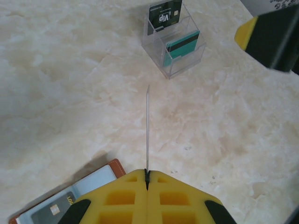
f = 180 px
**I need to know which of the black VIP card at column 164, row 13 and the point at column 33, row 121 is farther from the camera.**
the black VIP card at column 164, row 13

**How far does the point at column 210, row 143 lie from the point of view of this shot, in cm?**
35.7 centimetres

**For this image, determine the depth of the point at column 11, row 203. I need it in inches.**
9.5 inches

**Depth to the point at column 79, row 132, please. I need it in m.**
0.296 metres

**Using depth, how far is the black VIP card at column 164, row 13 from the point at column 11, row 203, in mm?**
400 millimetres

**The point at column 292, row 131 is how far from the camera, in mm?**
431 millimetres

